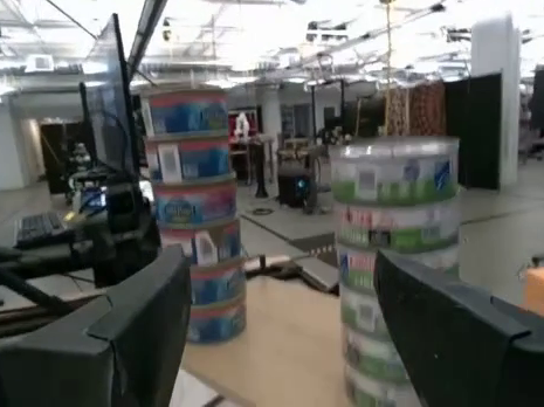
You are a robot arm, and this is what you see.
Suppose the image is cut in two down the middle and only the right piece is saved. Is the green-labelled tin at column 396, row 171 in the saved piece?
yes

If someone accidentally deleted half the image and the green-labelled tin at column 396, row 171 vanished, which half went, right or left?
right

